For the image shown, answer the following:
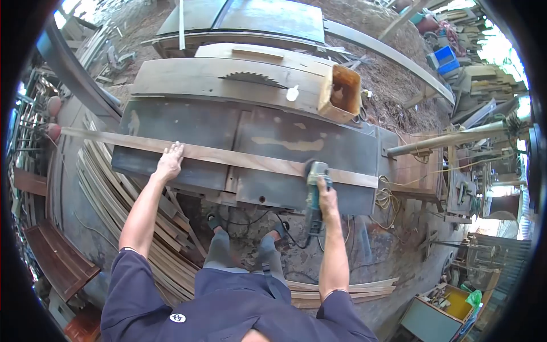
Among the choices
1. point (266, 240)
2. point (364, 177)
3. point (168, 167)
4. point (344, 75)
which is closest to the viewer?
point (168, 167)

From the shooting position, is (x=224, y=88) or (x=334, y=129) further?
(x=334, y=129)

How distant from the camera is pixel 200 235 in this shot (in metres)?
1.28

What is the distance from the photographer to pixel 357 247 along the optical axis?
1.47 metres

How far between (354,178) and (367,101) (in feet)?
5.09

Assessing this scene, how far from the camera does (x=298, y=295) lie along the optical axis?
1332 millimetres

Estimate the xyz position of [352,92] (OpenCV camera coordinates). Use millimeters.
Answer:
(307, -304, 595)

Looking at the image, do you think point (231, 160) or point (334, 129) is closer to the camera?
point (231, 160)

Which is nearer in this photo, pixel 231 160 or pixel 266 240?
pixel 231 160

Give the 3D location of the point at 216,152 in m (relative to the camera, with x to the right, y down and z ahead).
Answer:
(-0.205, -0.063, 0.603)

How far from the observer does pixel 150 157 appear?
22.40 inches

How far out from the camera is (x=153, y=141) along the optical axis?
566 millimetres

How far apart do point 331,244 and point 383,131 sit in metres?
1.70

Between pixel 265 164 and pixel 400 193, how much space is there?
5.601 feet

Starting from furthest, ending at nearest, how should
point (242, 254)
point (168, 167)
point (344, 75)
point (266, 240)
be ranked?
1. point (242, 254)
2. point (266, 240)
3. point (344, 75)
4. point (168, 167)

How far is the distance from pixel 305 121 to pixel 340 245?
0.47 m

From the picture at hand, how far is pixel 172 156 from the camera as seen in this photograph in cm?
50.2

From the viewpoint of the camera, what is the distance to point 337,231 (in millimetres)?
466

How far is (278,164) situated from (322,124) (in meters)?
0.25

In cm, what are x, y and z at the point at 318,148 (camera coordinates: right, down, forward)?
(17.2, -8.4, 66.9)

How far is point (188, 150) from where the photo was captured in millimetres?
583

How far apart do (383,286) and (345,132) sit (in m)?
2.05

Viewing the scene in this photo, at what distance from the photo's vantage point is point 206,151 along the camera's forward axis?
1.960 ft
